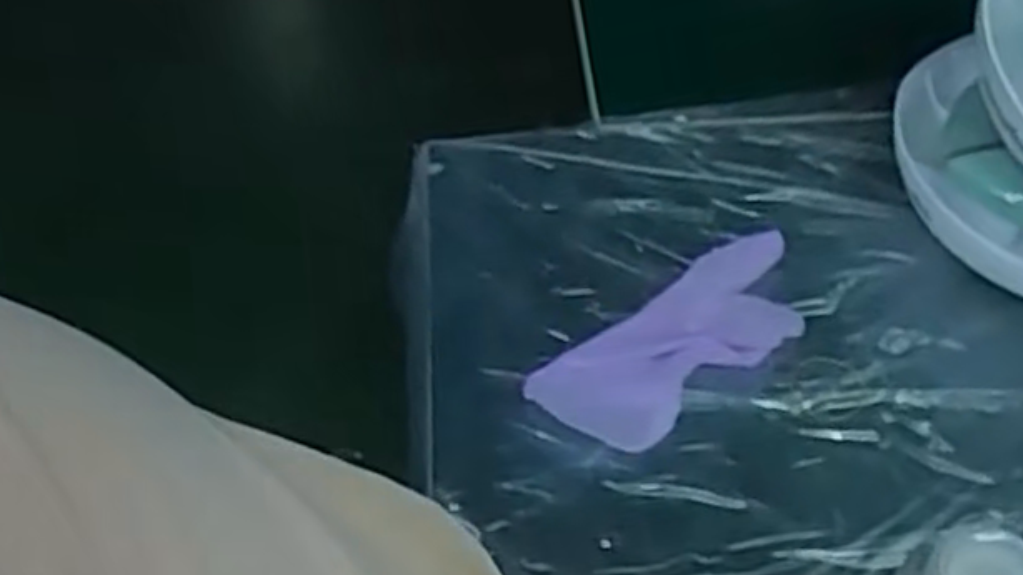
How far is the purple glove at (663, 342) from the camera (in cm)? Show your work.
Opposite edges: (542, 408), (784, 239)
Real span ≈ 18.0 cm
Span in pixels = √((784 - 542)² + (408 - 239)²) = 295 px
Focal length ≈ 1110 px
Distance from the camera = focal length × real span / span in pixels = 1110 × 18.0 / 295 = 67.7 cm
